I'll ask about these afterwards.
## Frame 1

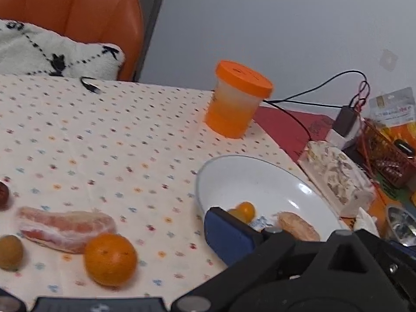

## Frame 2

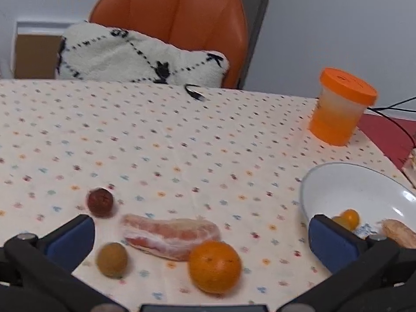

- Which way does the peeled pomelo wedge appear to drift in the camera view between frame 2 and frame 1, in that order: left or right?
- Left.
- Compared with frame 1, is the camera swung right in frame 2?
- No.
